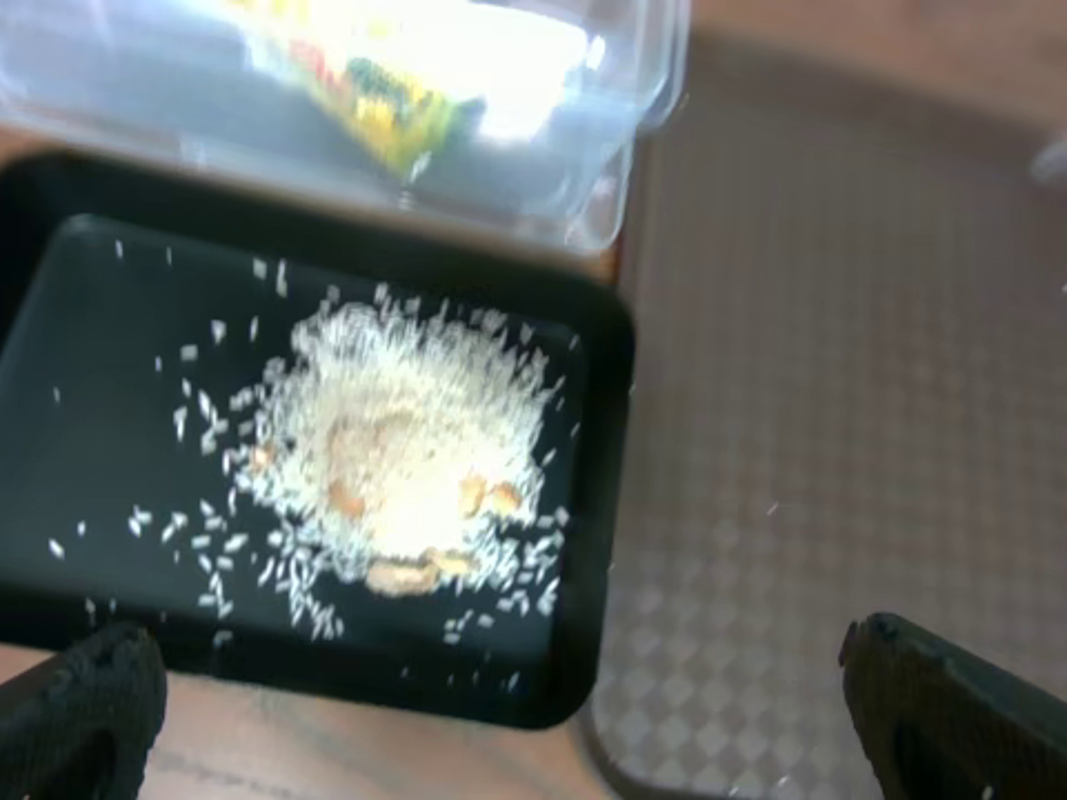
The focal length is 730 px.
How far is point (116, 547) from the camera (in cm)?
28.3
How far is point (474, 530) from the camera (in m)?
0.31
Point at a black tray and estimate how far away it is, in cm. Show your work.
Location: (21, 445)
Opposite edges: (193, 671), (270, 206)
Size in pixels = √((270 - 193)² + (671 - 206)²) = 471 px
Real size ≈ 18.9 cm
Distance from the camera = focal length × real size / size in pixels = 730 × 18.9 / 471 = 29.3 cm
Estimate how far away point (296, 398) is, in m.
0.31
